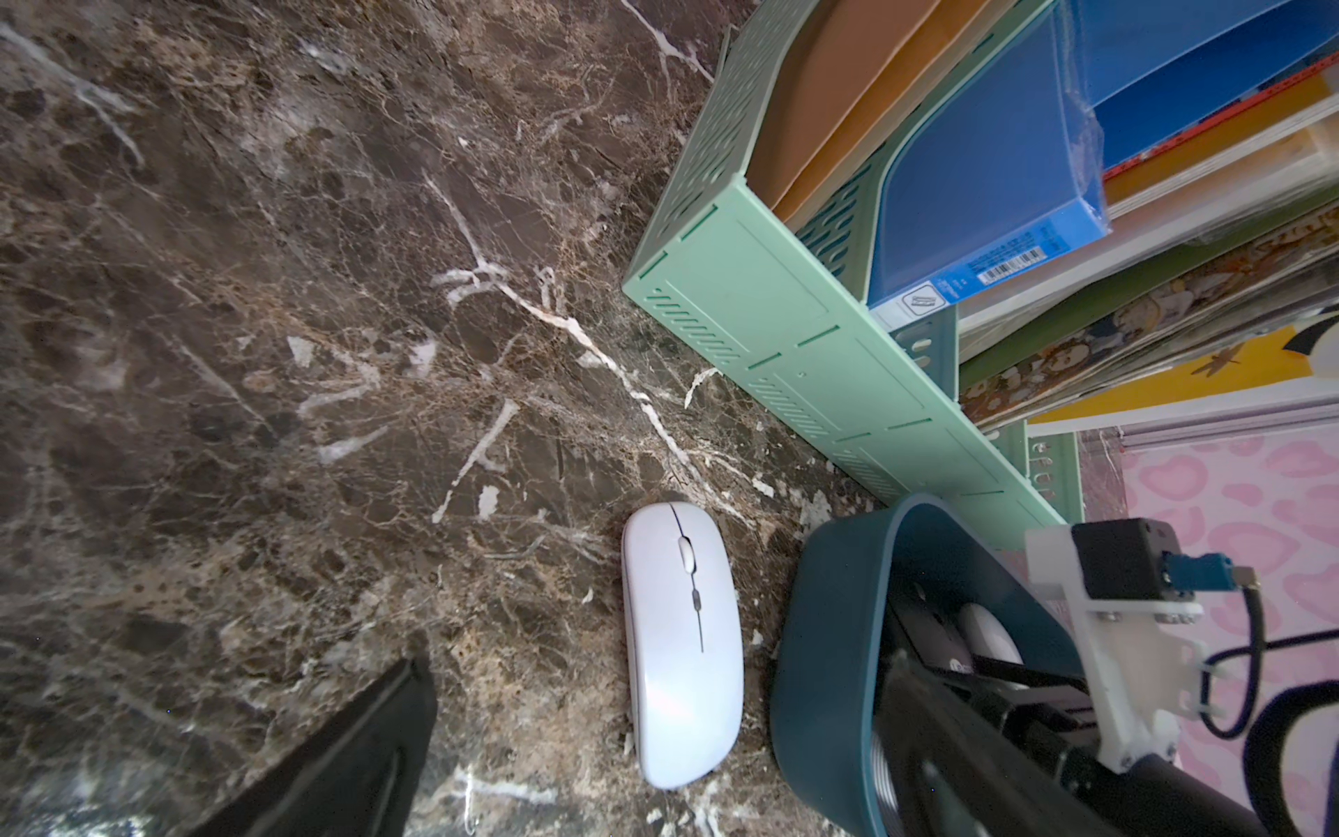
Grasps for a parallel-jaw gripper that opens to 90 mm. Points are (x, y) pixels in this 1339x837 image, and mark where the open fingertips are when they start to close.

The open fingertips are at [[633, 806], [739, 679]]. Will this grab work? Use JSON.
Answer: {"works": false, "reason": "blocked"}

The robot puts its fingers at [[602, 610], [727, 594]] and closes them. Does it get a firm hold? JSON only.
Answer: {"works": true}

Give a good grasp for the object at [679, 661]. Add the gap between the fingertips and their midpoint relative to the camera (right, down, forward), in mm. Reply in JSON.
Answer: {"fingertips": [[587, 638], [729, 547]], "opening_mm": 88, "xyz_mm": [6, 75, 220]}

